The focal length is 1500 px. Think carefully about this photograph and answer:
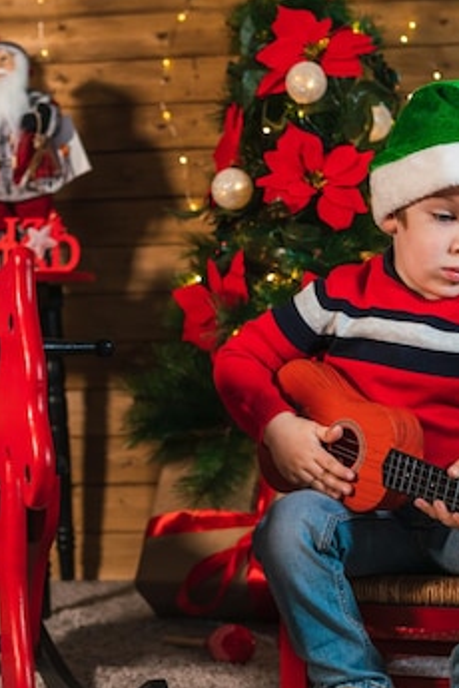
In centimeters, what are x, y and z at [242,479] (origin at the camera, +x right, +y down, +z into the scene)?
(2, 24, 271)

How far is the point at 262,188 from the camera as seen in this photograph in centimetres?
269

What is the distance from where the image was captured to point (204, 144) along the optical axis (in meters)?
3.12

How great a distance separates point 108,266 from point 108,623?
85cm

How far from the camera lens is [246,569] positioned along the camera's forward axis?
2.50 m

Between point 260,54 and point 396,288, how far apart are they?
0.92m

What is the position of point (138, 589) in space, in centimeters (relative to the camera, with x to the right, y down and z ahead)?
(-16, 43, 261)

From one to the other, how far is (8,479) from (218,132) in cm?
161

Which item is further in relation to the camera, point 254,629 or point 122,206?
point 122,206

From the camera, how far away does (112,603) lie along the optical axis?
279 centimetres

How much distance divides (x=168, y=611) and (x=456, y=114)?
1124 millimetres

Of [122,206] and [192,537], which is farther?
[122,206]

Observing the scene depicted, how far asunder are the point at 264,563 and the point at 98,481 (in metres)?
1.43

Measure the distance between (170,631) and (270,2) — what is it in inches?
45.1

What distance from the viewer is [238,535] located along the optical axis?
2.55 metres

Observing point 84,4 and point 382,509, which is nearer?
point 382,509

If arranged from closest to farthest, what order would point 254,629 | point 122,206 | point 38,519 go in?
point 38,519, point 254,629, point 122,206

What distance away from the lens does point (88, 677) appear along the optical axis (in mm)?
2162

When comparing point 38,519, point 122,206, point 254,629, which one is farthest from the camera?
point 122,206

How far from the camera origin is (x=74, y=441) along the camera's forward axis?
10.3 ft

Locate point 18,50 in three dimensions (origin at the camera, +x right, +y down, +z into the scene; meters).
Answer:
(-0.38, -0.53, 2.77)

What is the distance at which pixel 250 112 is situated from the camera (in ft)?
8.91

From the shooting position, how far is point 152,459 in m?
2.87
